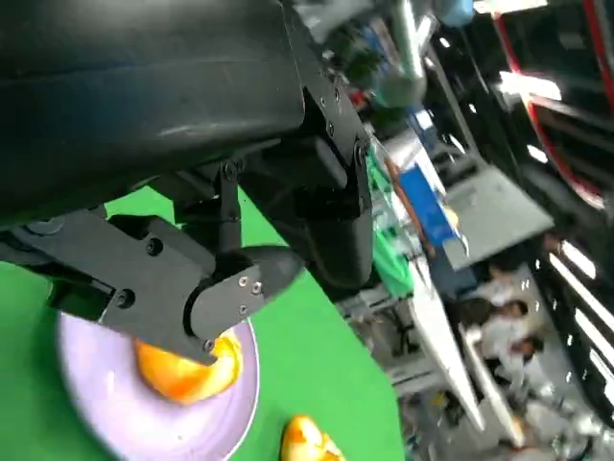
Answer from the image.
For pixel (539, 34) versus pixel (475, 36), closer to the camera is pixel (539, 34).
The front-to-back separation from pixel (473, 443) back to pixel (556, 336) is 145 cm.
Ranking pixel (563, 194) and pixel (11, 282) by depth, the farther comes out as pixel (563, 194).
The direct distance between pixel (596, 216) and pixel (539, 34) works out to 189 cm.
